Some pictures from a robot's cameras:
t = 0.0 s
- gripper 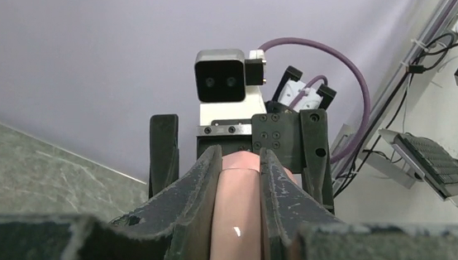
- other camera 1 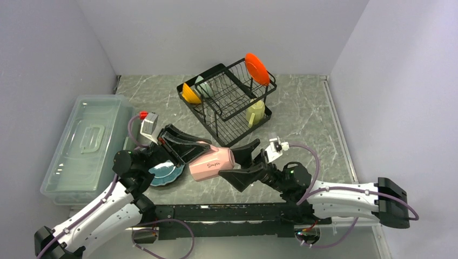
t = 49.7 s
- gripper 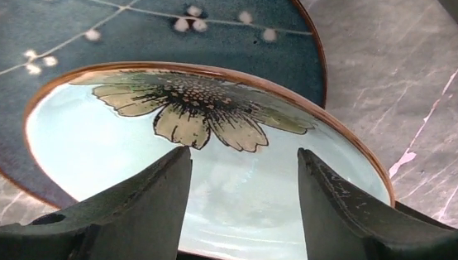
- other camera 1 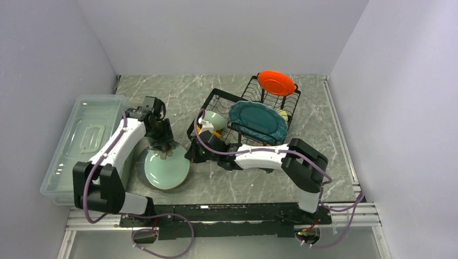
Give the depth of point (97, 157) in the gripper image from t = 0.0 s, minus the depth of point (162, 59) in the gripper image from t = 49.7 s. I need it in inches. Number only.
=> 25.7
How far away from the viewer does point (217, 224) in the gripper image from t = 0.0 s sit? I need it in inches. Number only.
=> 4.0
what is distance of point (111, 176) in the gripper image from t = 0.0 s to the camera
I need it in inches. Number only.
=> 30.9
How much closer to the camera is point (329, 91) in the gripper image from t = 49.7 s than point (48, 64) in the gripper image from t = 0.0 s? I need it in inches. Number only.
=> 21.0
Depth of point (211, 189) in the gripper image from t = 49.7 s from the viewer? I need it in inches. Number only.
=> 8.7
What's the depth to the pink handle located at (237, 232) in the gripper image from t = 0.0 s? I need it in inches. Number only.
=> 4.1
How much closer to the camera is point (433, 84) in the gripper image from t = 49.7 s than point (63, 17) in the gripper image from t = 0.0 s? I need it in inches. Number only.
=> 19.4
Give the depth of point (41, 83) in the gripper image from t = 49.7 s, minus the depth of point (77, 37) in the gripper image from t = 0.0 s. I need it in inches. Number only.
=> -21.9
